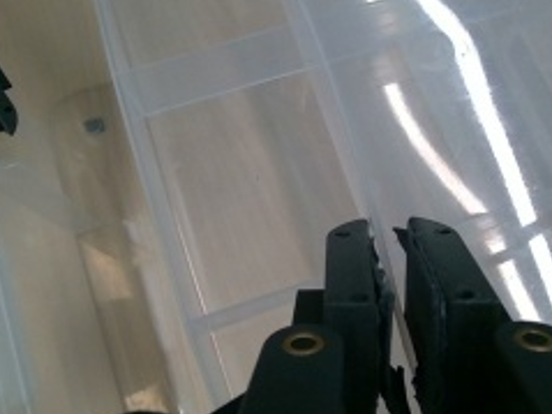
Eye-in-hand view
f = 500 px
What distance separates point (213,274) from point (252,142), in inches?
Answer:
3 inches.
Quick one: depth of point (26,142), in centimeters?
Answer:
34 centimeters.
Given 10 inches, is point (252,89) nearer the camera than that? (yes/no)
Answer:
No.
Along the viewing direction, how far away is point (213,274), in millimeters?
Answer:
303 millimeters.
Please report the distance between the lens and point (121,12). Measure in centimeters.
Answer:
37 centimeters.
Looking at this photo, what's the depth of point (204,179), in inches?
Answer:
13 inches.
